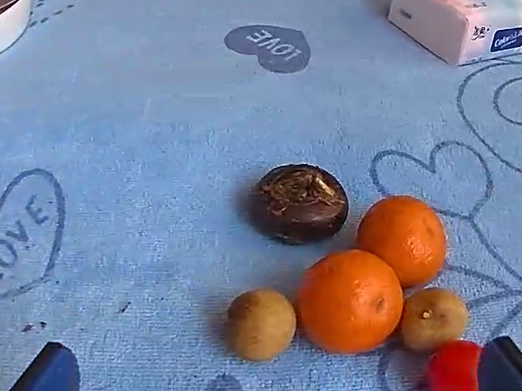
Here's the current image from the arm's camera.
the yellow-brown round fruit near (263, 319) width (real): 2.4 centimetres.
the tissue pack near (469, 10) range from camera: 34.4 centimetres.
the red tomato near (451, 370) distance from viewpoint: 16.0 centimetres.
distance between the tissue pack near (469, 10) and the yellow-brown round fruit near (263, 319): 30.0 centimetres.
